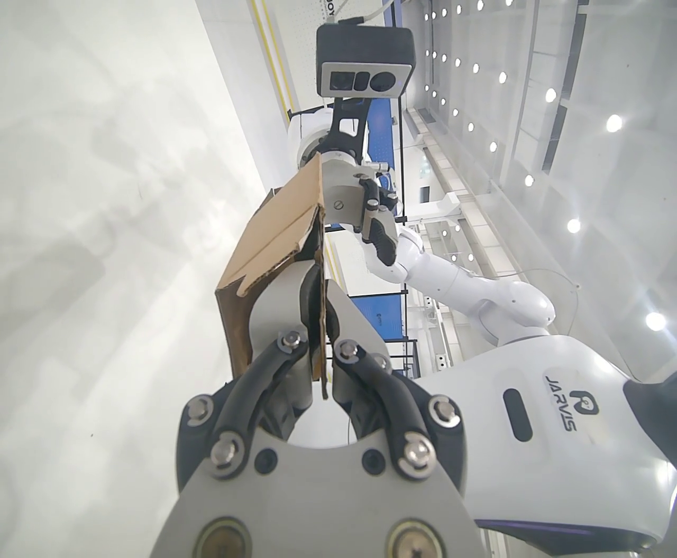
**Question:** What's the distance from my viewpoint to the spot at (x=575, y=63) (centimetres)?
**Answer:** 308.5 centimetres

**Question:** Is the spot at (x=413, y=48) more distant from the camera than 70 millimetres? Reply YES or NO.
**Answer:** YES

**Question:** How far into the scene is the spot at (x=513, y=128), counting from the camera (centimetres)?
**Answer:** 439.6 centimetres

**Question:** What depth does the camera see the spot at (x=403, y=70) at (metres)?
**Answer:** 0.163 metres

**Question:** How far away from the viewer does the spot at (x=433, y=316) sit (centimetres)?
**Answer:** 519.8 centimetres

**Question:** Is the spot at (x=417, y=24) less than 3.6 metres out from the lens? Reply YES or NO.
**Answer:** NO

